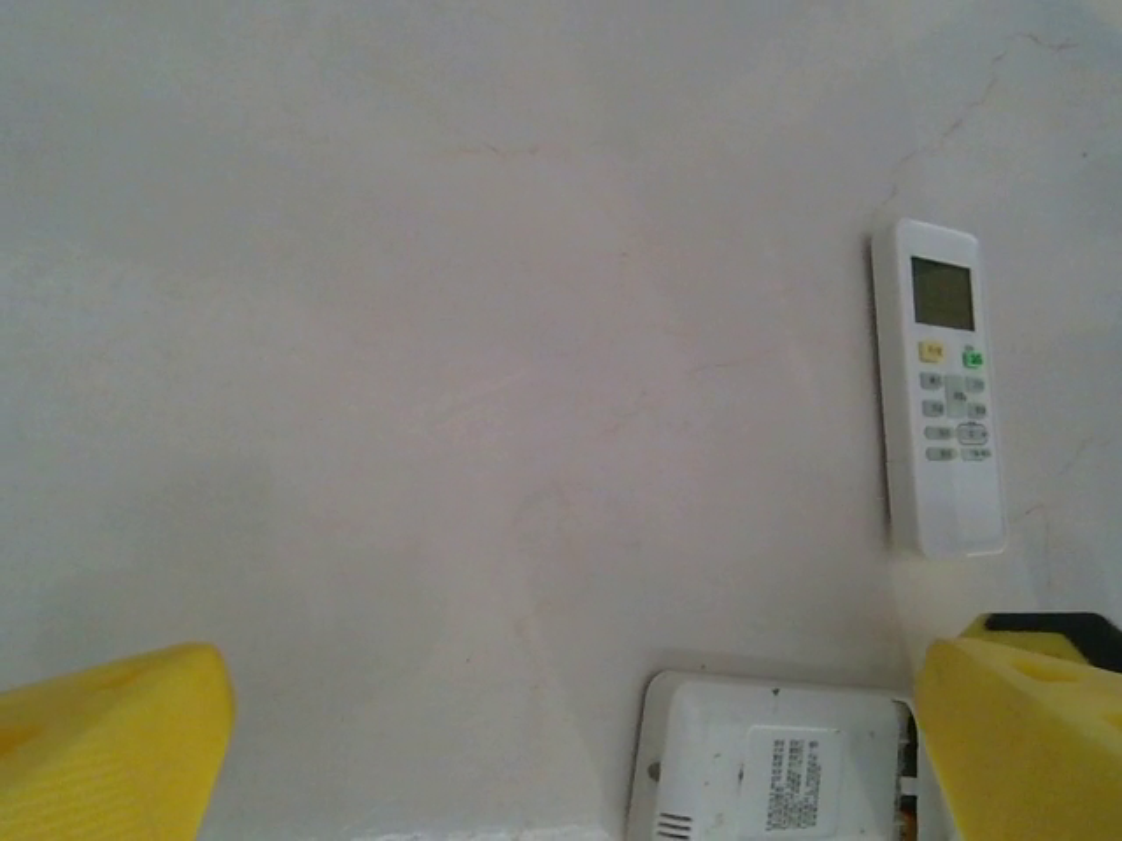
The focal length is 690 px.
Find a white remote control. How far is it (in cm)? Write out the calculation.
Pixel: (937, 372)
Endpoints: (926, 225), (950, 555)
Size in pixels = √((950 - 926)² + (555 - 225)²) = 331 px
Actual size ≈ 12.9 cm
Distance from the camera = focal length × actual size / size in pixels = 690 × 12.9 / 331 = 26.9 cm
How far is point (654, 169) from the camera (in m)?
0.231
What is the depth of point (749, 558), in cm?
23.2
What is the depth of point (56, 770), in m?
0.064
